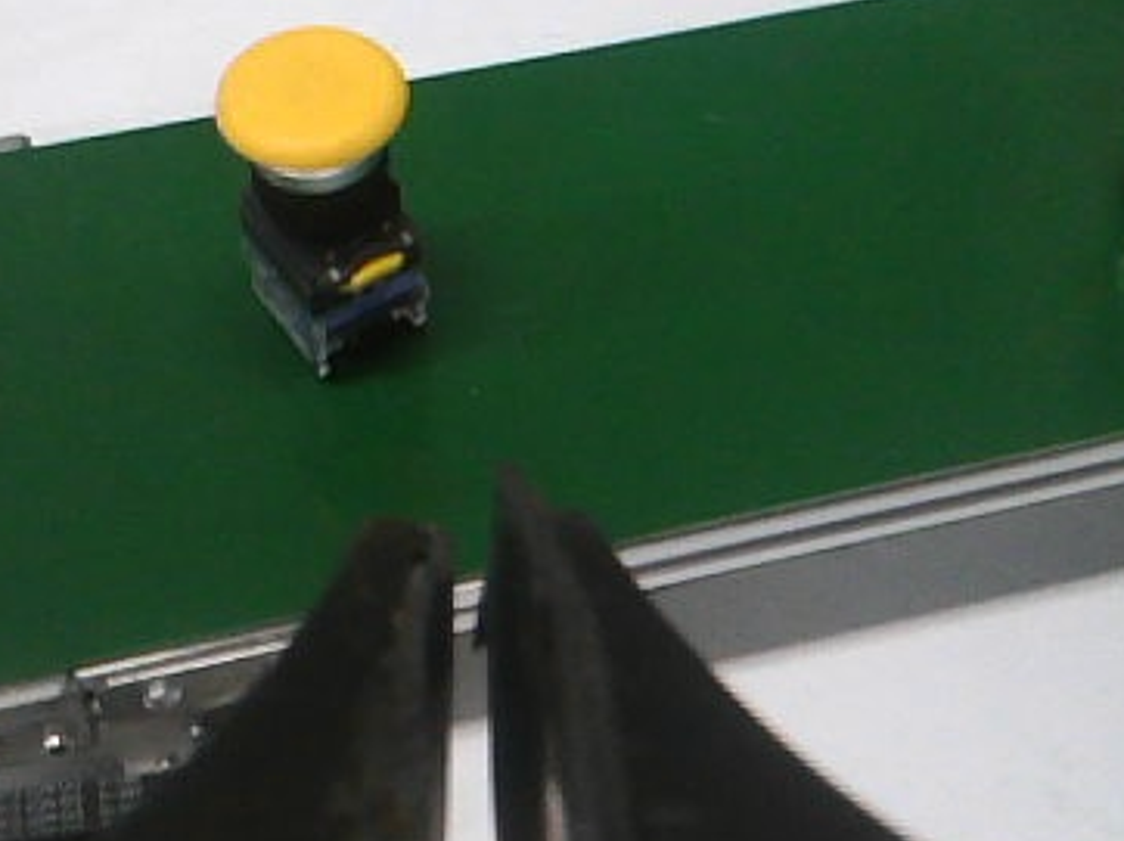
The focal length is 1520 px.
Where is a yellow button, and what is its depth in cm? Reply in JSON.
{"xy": [315, 100], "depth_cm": 30.4}
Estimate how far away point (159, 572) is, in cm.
31.9
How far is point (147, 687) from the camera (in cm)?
30.8
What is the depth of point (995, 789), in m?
0.355
